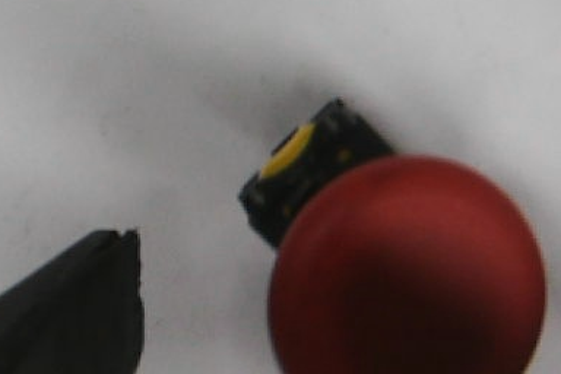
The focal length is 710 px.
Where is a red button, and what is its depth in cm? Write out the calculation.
Position in the image: (408, 288)
Edge pixels: (269, 300), (544, 300)
Size in pixels = 544 - 269 = 275 px
Actual size ≈ 3.8 cm
Depth = focal length * actual size / size in pixels = 710 * 3.8 / 275 = 9.8 cm
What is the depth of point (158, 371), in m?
0.166
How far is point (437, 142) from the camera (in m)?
0.174
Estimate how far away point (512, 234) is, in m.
0.099
